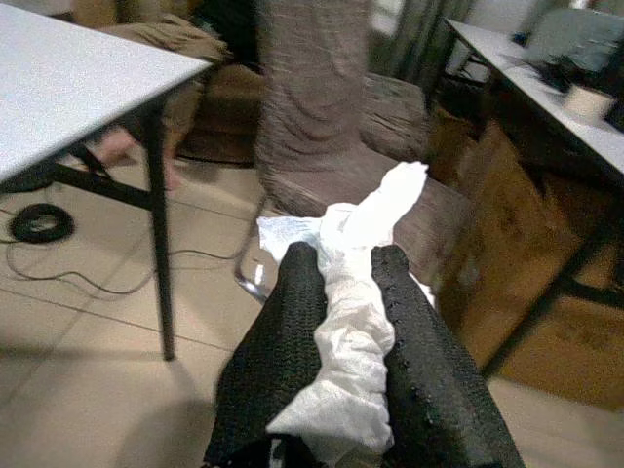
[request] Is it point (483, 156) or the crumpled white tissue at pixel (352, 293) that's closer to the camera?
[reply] crumpled white tissue at pixel (352, 293)
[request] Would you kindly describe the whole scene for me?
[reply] Two dark gripper fingers hold a crumpled, white, tissue-like item in the foreground. Behind it are a brown-covered chair, white-topped tables on both sides and cardboard boxes on the right, all on a tiled floor. A person's bare feet and lower legs can be seen on the left, near a black cable on the floor.
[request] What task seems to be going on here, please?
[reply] The gripper seems to be picking up or carrying a crumpled, white, tissue-like item.
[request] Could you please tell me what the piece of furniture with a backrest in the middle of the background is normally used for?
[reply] Sitting on
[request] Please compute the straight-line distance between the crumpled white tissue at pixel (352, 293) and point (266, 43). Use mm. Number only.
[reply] 830
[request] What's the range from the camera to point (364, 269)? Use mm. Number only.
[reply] 75
